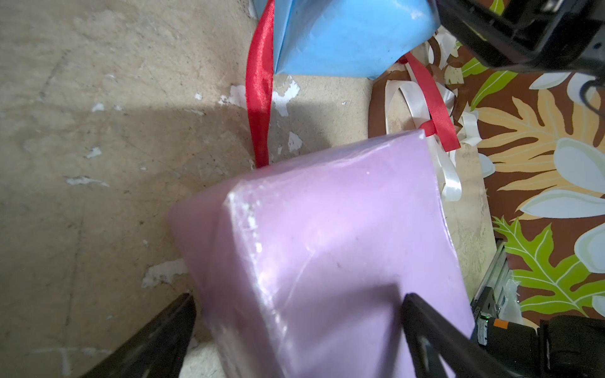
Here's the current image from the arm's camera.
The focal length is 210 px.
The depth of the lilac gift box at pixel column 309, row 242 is 7.4 centimetres.
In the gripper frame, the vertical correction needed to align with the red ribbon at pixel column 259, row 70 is 8.9 centimetres up.
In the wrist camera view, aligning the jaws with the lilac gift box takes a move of 0.3 centimetres right and 3.8 centimetres up.
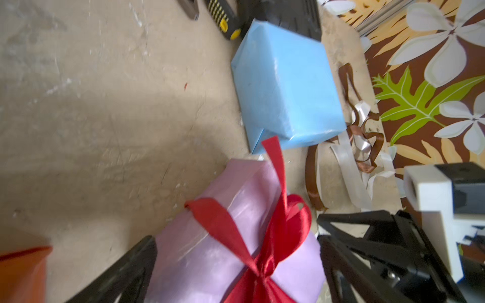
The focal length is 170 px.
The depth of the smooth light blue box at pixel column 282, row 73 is 19.2 centimetres.
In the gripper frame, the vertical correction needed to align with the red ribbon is 4.7 centimetres down.
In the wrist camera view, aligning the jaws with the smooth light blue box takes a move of 4.6 centimetres right and 7.4 centimetres up.
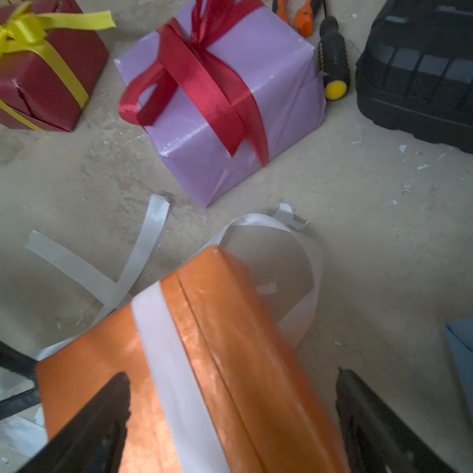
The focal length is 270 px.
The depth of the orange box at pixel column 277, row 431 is 11.7 centimetres.
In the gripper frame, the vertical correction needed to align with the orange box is 3.6 centimetres down.
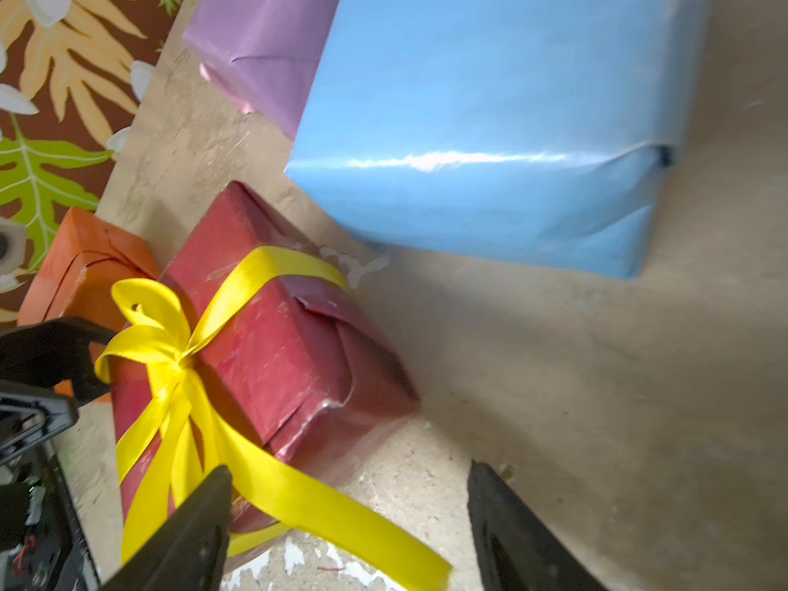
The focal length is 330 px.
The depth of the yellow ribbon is 10.6 centimetres.
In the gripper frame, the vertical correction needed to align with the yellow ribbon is 1.6 centimetres down.
